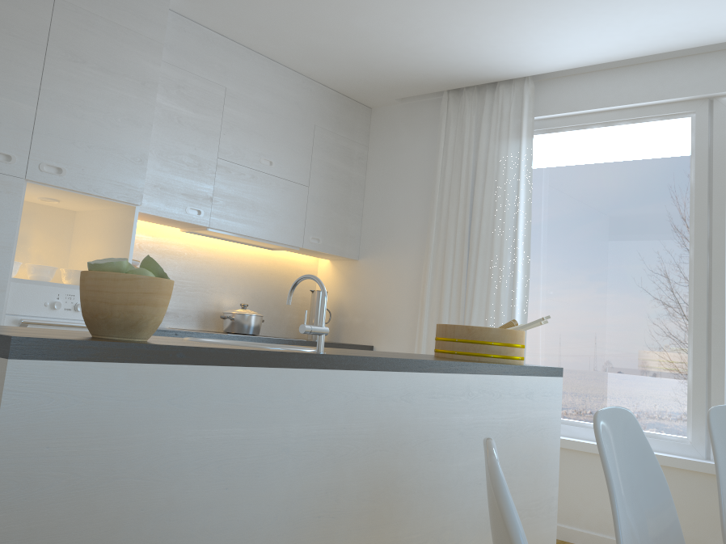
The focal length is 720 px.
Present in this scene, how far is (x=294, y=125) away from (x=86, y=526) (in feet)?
11.8

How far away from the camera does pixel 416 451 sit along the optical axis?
2244mm

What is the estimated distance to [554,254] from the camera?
440 cm

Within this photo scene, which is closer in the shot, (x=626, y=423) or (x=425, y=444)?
(x=626, y=423)

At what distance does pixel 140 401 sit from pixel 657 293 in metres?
3.28

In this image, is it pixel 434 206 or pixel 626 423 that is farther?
pixel 434 206

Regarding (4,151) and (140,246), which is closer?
(4,151)

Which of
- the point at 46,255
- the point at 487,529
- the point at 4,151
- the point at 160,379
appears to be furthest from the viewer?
the point at 46,255

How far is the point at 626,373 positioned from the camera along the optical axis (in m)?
4.06

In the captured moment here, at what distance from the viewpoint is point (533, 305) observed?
14.6ft

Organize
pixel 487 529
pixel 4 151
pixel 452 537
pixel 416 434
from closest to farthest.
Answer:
1. pixel 416 434
2. pixel 452 537
3. pixel 487 529
4. pixel 4 151

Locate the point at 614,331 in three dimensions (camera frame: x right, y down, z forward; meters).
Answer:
(1.42, 0.34, 4.12)

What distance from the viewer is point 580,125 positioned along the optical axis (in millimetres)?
4370

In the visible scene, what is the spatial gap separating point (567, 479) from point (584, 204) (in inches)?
62.3

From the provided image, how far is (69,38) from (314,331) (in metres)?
2.14

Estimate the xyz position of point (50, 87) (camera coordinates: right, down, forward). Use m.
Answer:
(-1.40, -0.83, 3.13)

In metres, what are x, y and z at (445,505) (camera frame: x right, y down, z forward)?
(0.27, 0.75, 2.38)

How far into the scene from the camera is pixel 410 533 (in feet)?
7.29

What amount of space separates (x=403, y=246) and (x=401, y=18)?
1703 millimetres

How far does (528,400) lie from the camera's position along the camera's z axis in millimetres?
2855

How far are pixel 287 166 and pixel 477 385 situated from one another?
2506 millimetres

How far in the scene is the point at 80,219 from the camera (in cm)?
383

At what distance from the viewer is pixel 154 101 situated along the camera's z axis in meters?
3.57
